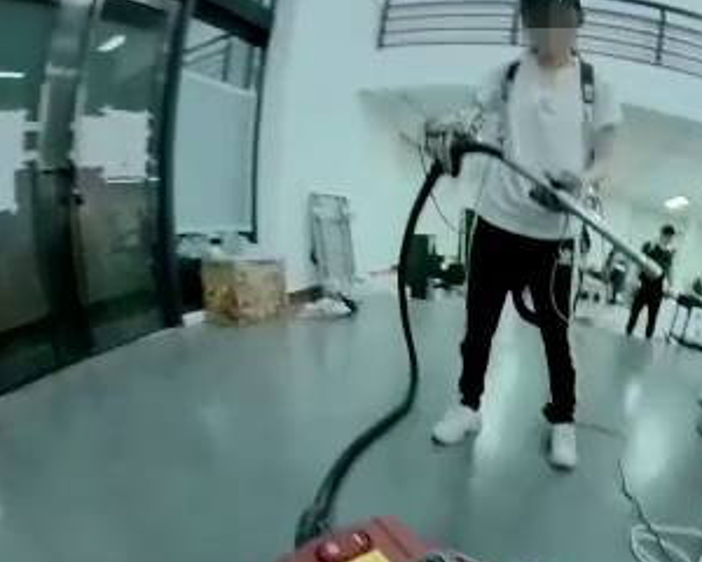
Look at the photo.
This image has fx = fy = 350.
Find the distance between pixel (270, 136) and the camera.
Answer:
3.5 m
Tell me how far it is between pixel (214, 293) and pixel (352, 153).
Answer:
2.3 m
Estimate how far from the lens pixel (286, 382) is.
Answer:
1.9 m
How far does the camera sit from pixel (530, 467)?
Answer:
1.0 m
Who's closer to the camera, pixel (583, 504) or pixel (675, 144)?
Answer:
Pixel (583, 504)
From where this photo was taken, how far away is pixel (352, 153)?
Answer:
4.5 m
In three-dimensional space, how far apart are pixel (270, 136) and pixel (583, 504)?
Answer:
3.7 m
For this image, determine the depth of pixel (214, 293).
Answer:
3.1 m
